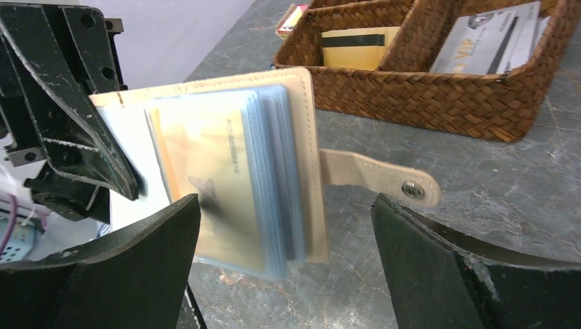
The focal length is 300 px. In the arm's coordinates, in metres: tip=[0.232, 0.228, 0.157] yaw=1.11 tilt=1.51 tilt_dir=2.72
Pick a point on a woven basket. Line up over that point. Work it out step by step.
Woven basket: at (481, 106)
Where the gripper would land: (285, 198)
Gap right in the picture ≈ 0.113 m
Gap up in the picture ≈ 0.095 m
Picture right, in the arm's axes = (cos(yaw), sin(yaw)) = (cos(1.11), sin(1.11)) = (0.445, 0.896)
Picture up, in the arm's axes = (-sin(yaw), cos(yaw)) = (-0.896, 0.445)
Move = gap right × picture right + gap up × picture up = 0.113 × (0.445, 0.896) + 0.095 × (-0.896, 0.445) = (-0.035, 0.144) m
Goal = tip + move = (0.232, 0.228) + (-0.035, 0.144) = (0.197, 0.372) m
Distance to move = √((-0.035)² + 0.144²) = 0.148 m
Lined up already (within 0.02 m)? 0.148 ≥ 0.02, so no
